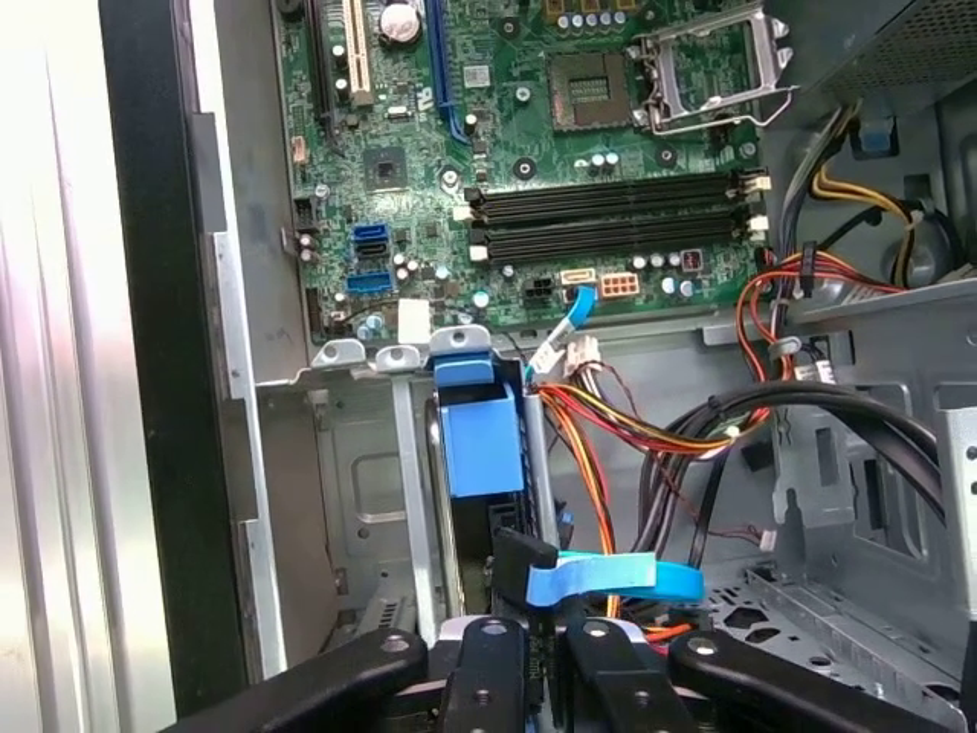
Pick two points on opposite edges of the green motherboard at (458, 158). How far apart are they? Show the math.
Physical size ~ 24.5 cm
Opposite edges: (291, 173), (755, 132)
Size in the image = sqrt((755 - 291)**2 + (173 - 132)**2) = 466 px
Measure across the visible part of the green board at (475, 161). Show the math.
Physical size ~ 24.4 cm
Opposite edges: (292, 177), (755, 137)
Size in the image = sqrt((755 - 292)**2 + (177 - 137)**2) = 465 px
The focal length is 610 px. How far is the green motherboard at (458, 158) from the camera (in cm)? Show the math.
Depth = focal length * physical size / size in the image = 610 * 24.5 / 466 = 32.1 cm
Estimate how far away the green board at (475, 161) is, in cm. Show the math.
Depth = focal length * physical size / size in the image = 610 * 24.4 / 465 = 32.0 cm
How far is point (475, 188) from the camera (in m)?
0.297
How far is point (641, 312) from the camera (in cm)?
32.3
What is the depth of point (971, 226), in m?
0.322
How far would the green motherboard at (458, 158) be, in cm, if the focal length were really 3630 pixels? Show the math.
Depth = focal length * physical size / size in the image = 3630 * 24.5 / 466 = 190.8 cm
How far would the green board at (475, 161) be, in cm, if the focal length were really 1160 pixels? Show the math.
Depth = focal length * physical size / size in the image = 1160 * 24.4 / 465 = 60.9 cm
